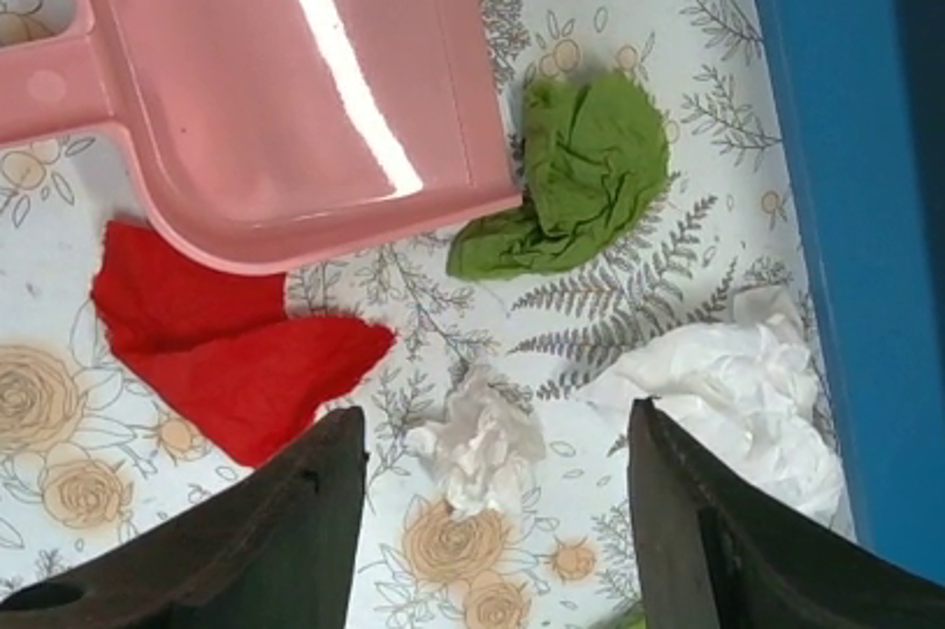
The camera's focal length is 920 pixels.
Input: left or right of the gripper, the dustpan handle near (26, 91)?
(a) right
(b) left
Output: (b)
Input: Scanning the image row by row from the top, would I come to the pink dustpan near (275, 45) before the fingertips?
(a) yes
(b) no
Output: (a)
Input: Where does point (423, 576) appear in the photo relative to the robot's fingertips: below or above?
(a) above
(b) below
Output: (b)
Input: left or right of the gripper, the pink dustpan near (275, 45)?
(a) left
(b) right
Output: (a)
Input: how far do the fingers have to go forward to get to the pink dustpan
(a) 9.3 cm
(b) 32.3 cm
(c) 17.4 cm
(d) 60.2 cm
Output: (c)
